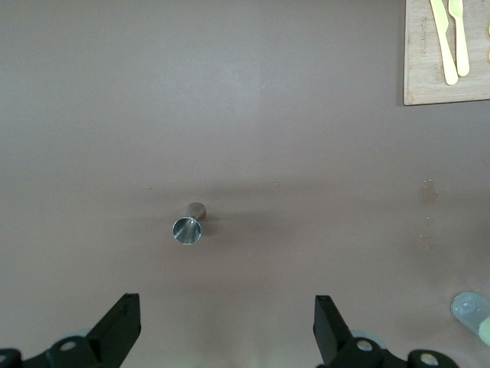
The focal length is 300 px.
lateral correction for the jigger: left
approach-axis distance from the gripper tips to the jigger (mm): 340
